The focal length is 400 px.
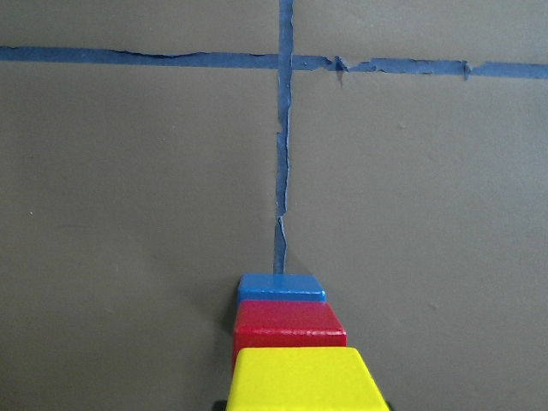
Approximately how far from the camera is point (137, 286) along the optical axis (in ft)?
0.881

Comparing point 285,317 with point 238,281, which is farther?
point 238,281

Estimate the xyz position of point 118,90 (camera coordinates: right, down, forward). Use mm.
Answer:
(-104, -78, 266)

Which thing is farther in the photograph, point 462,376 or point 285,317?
point 462,376

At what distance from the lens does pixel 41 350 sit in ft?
0.876

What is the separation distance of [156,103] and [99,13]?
7.0 centimetres

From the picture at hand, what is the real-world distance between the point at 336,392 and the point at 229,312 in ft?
0.479

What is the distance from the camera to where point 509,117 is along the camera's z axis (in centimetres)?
27.6

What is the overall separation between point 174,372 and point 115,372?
40 millimetres

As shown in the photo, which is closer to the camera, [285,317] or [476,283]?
[285,317]

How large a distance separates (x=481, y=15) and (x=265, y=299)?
9.51 inches

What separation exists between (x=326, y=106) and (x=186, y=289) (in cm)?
15.7

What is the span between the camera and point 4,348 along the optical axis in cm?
26.6

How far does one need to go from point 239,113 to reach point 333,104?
0.064 meters

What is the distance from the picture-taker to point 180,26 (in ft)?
0.873

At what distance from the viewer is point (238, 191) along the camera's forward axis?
0.885 feet

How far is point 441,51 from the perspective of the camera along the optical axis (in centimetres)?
27.3

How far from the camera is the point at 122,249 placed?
10.54 inches

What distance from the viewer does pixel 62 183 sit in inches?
10.45

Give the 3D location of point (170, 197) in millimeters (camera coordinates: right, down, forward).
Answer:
(-70, -7, 268)

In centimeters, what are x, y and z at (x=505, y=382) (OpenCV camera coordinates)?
(16.2, 12.3, 27.8)
